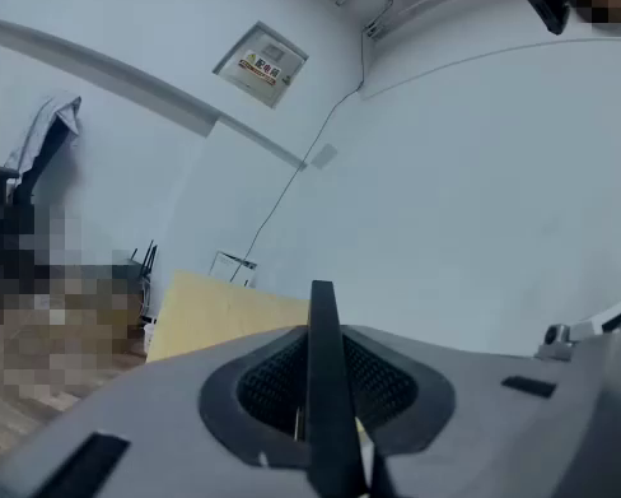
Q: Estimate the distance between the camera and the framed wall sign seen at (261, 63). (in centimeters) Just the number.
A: 91.0
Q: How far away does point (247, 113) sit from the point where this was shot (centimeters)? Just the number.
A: 96.3
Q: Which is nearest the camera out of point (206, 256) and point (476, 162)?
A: point (476, 162)
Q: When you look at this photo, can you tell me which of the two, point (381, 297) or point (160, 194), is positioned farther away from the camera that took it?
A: point (160, 194)
